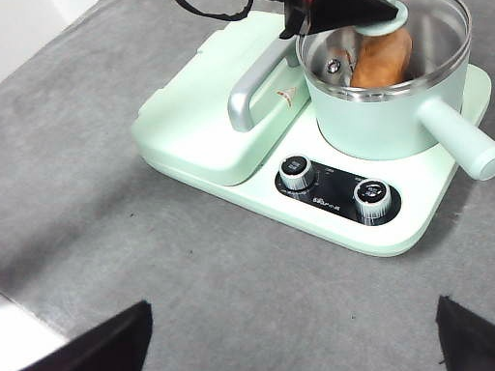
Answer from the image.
Operator: in gripper frame, up/down to the steamer near (383,114) in metres?
Robot: 0.011 meters up
Operator: right shift needed to reach the steamer near (383,114)?
[a] No [b] Yes
Robot: b
Operator: How far ahead of the fingertips is the orange-brown potato near (382,58), measured along the gripper's pointing direction?
[a] 0.596 meters [b] 0.318 meters
Robot: b
Operator: For the tool to point directly at the orange-brown potato near (382,58), does it move up or down in the camera picture?
[a] up [b] down
Robot: a
Operator: Would the gripper have to move left or right to meet the orange-brown potato near (382,58)?
[a] right [b] left
Robot: a
